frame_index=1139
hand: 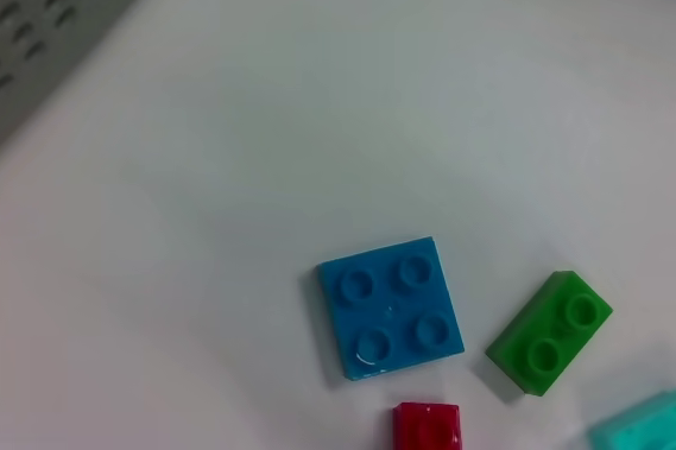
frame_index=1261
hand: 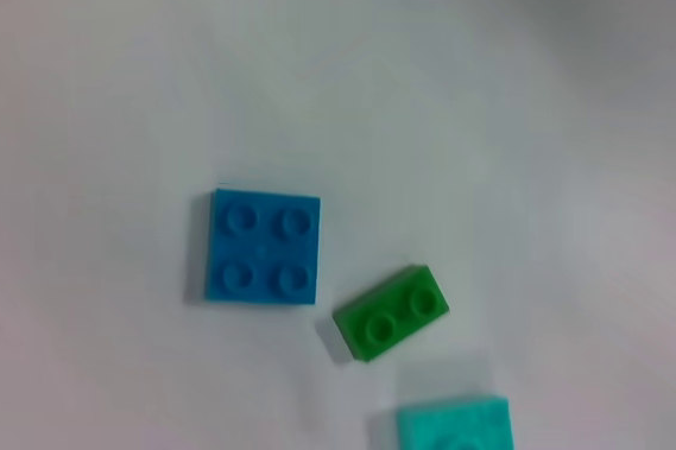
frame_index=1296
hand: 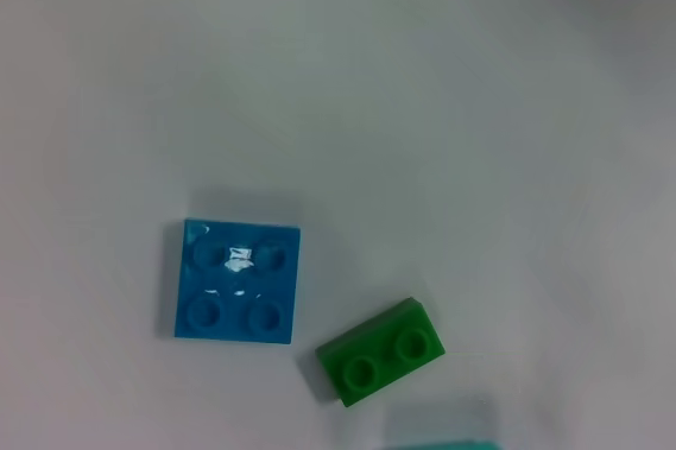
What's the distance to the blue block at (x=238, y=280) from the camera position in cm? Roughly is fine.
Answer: Roughly 19 centimetres.
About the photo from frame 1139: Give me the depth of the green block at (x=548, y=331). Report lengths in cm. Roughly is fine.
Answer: 19 centimetres.
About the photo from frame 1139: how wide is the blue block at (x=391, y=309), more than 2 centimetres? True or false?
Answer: True.
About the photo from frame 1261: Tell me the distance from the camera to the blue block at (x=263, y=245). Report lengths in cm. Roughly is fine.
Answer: Around 21 centimetres.
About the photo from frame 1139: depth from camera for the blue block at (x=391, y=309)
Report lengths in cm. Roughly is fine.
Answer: I'd estimate 19 centimetres.
